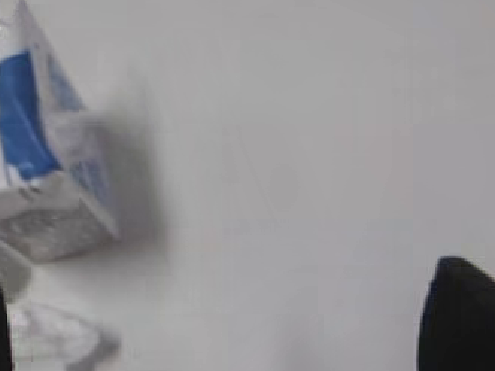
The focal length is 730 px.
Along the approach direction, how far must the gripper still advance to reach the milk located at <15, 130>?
about 0.108 metres
